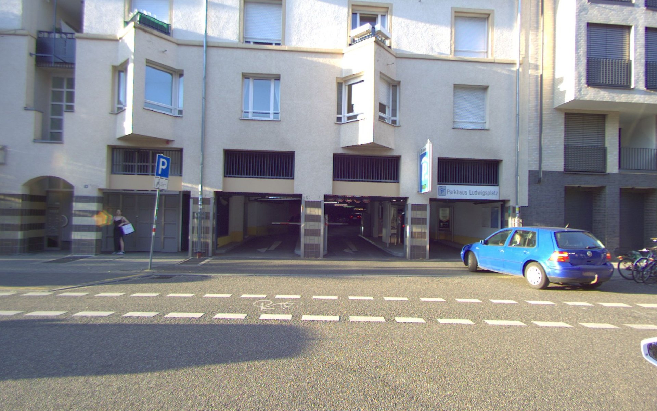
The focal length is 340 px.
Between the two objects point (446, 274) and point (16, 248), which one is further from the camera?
point (16, 248)

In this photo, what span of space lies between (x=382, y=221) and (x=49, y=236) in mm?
14606

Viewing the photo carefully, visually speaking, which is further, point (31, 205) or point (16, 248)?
point (31, 205)

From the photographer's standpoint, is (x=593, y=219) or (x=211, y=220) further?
(x=593, y=219)

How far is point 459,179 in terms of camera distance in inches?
578

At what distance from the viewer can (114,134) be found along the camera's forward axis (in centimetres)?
1180

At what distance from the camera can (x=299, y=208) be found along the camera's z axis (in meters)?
12.3

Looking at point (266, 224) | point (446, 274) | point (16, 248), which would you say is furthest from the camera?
point (266, 224)

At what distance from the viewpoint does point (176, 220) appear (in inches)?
530

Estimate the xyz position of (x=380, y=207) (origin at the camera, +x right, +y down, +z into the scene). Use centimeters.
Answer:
(265, -2, 1797)

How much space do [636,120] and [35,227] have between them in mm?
24661

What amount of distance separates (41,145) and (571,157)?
1962 cm

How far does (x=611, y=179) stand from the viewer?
1337cm

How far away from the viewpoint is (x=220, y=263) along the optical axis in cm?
1052

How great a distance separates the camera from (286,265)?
34.1 feet

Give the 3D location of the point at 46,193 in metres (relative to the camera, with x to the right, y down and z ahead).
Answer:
(-11.11, -0.54, 13.17)

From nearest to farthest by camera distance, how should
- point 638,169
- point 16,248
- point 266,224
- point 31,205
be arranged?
point 16,248, point 31,205, point 638,169, point 266,224

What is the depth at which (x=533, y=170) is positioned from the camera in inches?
516

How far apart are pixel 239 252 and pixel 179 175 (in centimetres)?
348

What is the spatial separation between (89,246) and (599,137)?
776 inches

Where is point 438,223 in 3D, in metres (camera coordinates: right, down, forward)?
(6.06, 0.84, 19.05)

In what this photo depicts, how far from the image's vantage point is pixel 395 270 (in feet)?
33.1

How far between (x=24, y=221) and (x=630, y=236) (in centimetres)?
2348
